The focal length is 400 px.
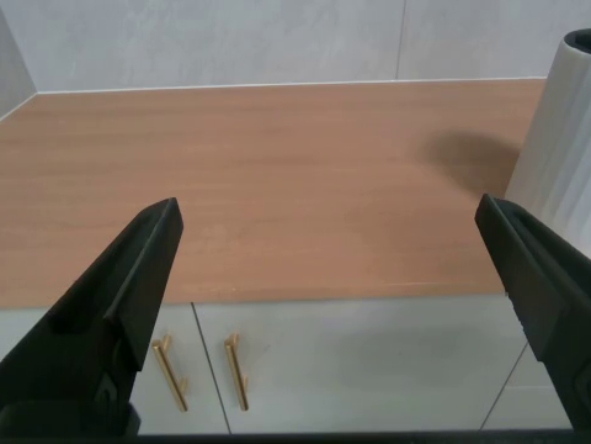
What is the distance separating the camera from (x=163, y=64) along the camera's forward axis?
839 mm

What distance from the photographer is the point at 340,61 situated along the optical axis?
0.841m

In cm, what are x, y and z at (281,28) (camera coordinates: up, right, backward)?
(38.7, -2.8, -79.8)

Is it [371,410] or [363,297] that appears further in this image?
[371,410]

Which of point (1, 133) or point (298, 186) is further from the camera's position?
point (1, 133)

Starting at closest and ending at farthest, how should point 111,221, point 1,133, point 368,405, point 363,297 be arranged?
point 363,297 < point 111,221 < point 368,405 < point 1,133

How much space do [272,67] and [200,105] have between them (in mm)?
184

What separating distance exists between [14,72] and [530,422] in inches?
44.33

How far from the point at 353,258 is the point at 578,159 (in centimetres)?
23.5

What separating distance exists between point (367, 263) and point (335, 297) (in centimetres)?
5.3

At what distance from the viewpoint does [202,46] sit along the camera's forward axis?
2.683 feet

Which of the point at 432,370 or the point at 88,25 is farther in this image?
the point at 88,25

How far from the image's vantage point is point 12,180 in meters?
0.568

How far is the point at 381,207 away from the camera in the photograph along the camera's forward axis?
494 millimetres

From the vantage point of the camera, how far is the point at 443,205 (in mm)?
496

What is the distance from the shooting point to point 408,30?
804 millimetres

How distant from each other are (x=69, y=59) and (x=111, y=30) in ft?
0.389

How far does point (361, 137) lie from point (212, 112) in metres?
0.288

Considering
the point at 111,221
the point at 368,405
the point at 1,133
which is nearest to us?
the point at 111,221

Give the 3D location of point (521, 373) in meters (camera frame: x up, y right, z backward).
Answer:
(-0.207, 0.311, -0.531)

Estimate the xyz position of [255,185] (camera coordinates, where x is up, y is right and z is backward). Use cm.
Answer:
(4.9, -5.4, -54.1)

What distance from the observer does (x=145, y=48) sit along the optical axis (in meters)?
0.818

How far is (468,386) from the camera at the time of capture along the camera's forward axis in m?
0.551
